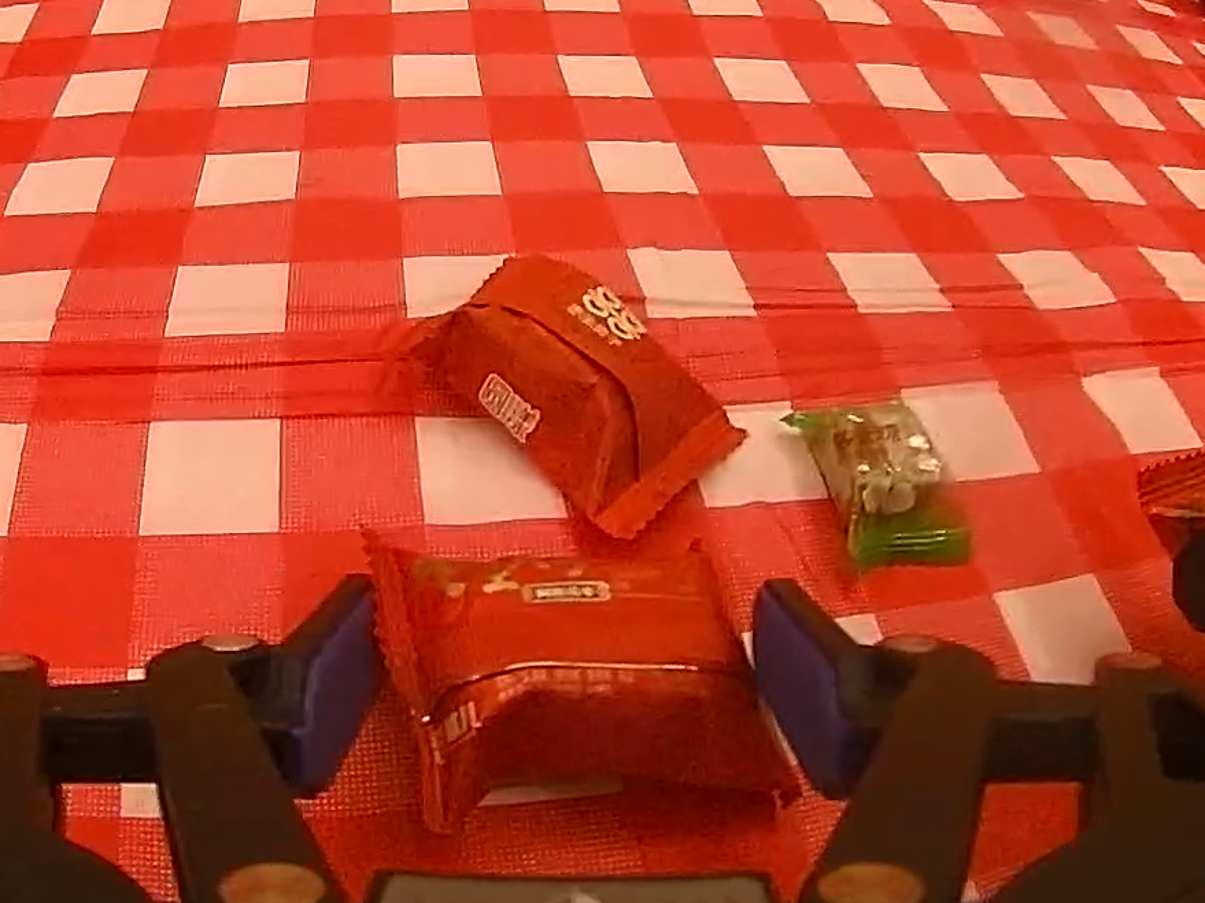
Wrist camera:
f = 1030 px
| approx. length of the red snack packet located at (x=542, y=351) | 56 mm |
